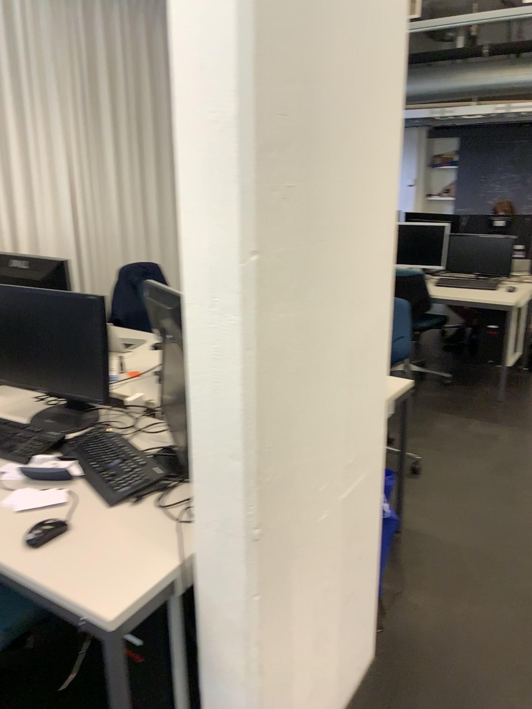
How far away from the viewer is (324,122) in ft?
3.90

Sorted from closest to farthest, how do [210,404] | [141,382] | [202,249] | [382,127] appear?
[202,249] < [210,404] < [382,127] < [141,382]

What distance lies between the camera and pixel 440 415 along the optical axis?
3949mm

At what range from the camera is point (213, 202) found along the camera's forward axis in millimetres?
1025

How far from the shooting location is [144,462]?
1735mm

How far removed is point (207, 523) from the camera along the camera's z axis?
4.10 feet

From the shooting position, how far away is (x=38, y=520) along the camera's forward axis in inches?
58.8

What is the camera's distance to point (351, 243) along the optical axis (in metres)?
1.39

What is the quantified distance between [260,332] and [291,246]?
183 mm

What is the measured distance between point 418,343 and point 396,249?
810 mm

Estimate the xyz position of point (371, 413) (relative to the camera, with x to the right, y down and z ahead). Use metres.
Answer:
(0.30, 0.19, 1.67)

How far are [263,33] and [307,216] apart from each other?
1.12 feet

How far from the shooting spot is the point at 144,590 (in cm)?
125

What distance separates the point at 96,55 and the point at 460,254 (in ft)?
10.0

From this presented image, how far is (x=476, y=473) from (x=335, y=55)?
259cm

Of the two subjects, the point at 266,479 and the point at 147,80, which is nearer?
the point at 266,479

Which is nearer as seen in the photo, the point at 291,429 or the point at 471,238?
the point at 291,429

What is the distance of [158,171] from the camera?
4742 millimetres

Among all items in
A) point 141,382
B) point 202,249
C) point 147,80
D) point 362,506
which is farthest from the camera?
point 147,80

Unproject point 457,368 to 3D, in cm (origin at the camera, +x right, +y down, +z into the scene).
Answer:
(150, 17, 458)

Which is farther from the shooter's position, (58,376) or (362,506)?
(58,376)

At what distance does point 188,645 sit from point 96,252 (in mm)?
3369

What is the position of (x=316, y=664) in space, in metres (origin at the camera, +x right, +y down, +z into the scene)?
(0.14, 0.87, 1.60)
